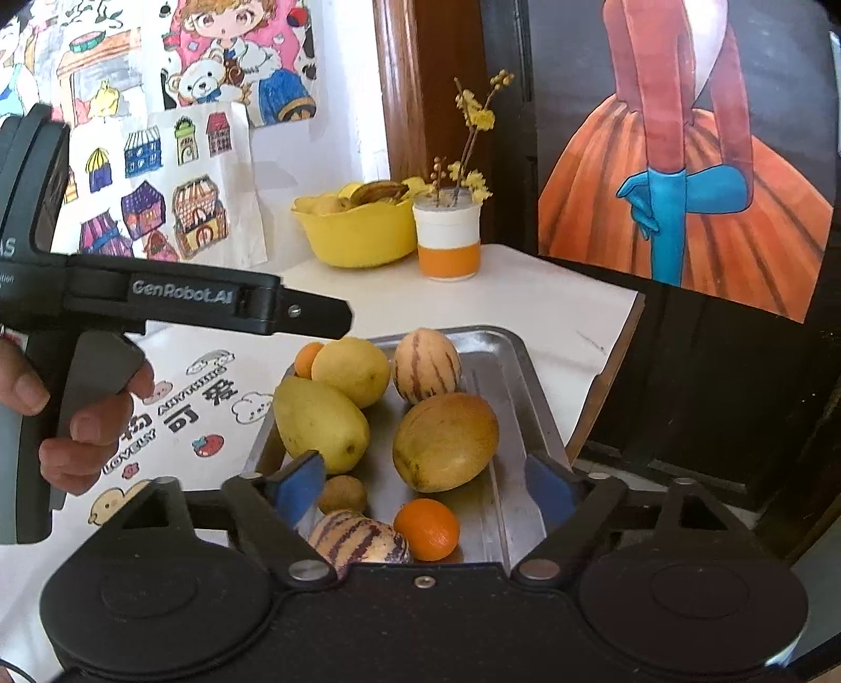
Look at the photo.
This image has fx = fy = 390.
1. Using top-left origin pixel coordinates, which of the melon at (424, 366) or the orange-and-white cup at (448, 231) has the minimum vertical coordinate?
the orange-and-white cup
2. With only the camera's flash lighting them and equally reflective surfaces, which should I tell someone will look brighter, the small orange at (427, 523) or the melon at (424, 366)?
the small orange
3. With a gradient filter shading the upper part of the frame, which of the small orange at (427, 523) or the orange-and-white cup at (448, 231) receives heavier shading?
the orange-and-white cup
